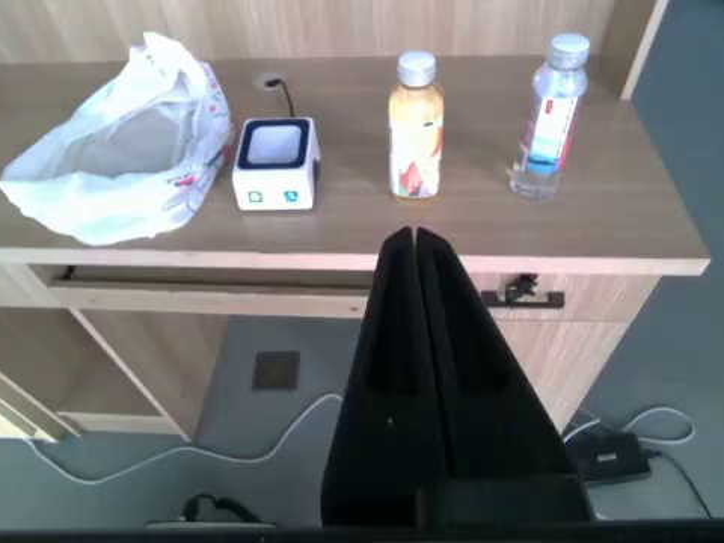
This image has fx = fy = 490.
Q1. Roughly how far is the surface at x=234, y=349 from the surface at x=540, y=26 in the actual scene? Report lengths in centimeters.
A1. Approx. 99.0 cm

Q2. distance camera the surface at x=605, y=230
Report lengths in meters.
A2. Approx. 0.593 m

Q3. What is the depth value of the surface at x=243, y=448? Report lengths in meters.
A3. Approx. 1.127 m

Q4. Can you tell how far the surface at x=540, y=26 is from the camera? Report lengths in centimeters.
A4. Approx. 80.7 cm

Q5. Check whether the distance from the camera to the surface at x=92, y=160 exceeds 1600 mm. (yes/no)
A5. No

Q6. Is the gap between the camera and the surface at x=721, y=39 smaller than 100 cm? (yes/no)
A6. No

